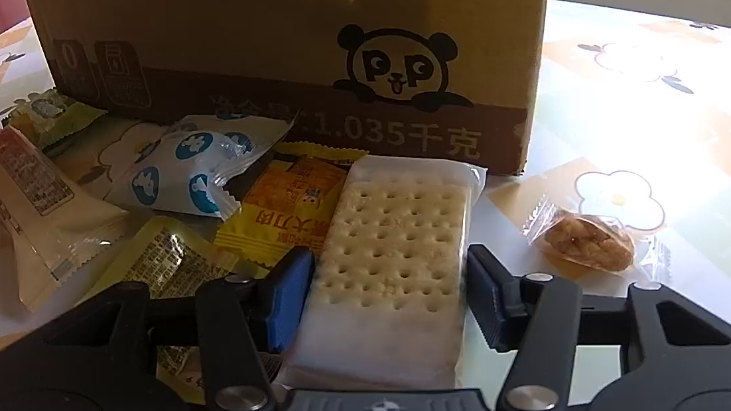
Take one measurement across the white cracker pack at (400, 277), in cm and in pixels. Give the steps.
Real size ≈ 3.8 cm
Edges: (316, 266), (461, 286)
Apparent size = √((461 − 316)² + (286 − 266)²) = 146 px
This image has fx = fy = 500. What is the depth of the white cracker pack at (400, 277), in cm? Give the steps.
Distance = focal length × real size / apparent size = 500 × 3.8 / 146 = 13.0 cm
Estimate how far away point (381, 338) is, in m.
0.109
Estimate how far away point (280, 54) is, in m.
0.200
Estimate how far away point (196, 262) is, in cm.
16.4
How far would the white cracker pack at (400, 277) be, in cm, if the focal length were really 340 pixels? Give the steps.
Distance = focal length × real size / apparent size = 340 × 3.8 / 146 = 8.8 cm
